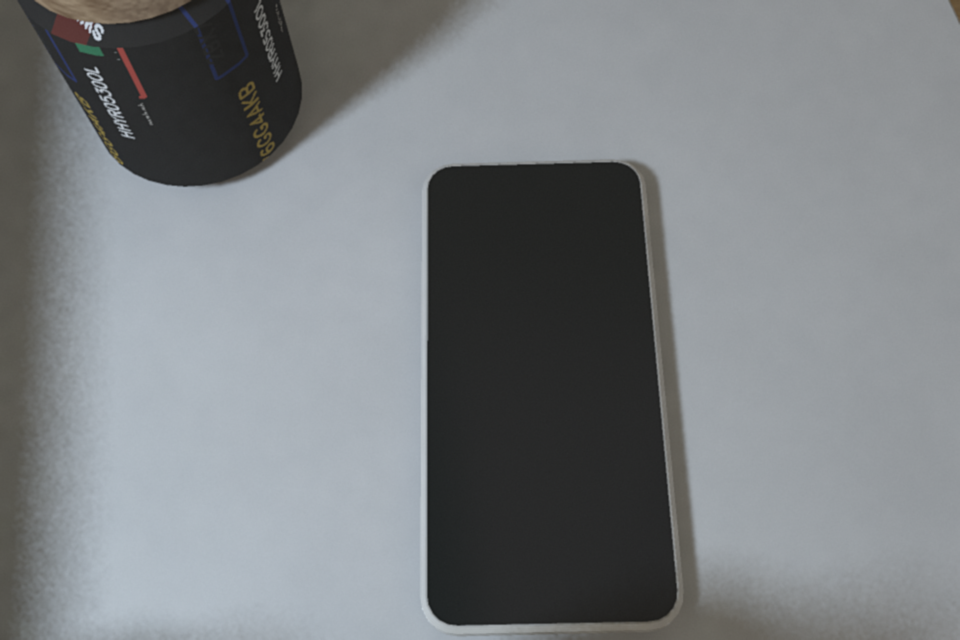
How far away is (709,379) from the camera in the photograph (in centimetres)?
35.3

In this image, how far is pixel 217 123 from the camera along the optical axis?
1.156 feet

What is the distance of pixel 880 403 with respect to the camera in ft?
1.142

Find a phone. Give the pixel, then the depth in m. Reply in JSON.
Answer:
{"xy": [543, 404], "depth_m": 0.342}

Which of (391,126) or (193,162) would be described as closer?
(193,162)

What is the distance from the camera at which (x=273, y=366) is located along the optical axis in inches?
14.08

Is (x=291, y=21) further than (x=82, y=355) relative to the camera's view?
Yes

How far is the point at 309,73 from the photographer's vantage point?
406 mm

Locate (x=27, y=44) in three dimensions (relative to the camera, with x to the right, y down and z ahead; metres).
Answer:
(-0.171, -0.104, 0.414)

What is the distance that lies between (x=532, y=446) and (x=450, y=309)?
0.053 metres

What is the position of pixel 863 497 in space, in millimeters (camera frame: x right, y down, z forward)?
(118, 54, 336)

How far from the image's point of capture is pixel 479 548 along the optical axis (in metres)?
0.323

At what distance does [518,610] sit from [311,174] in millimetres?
169

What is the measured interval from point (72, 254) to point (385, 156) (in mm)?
113

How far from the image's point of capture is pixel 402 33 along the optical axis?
41.2cm

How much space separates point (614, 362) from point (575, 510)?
50 millimetres

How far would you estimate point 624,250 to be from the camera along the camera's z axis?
0.363 m

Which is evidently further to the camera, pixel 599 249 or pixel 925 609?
pixel 599 249
